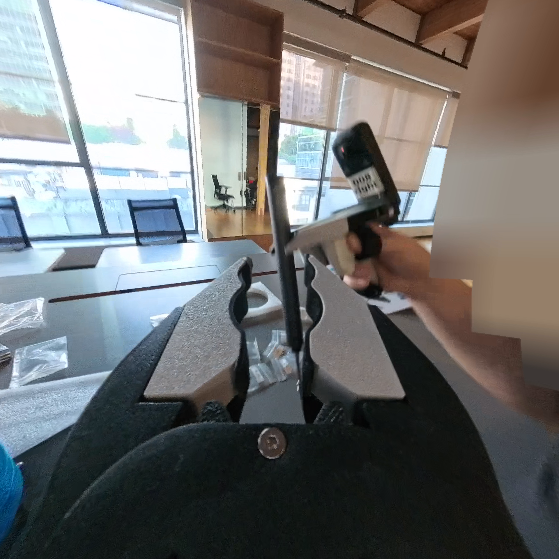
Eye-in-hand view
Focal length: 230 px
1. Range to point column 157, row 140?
Seen from the camera, point column 157, row 140 lies at a depth of 9.7 feet.
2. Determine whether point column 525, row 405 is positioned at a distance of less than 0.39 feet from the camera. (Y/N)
N
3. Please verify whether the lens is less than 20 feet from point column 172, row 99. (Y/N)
Y
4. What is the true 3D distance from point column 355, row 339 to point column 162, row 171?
A string stretched from point column 355, row 339 to point column 162, row 171 would measure 12.2 feet.
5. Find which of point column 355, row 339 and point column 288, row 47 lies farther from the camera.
Seen from the camera, of point column 355, row 339 and point column 288, row 47 the further one is point column 288, row 47.
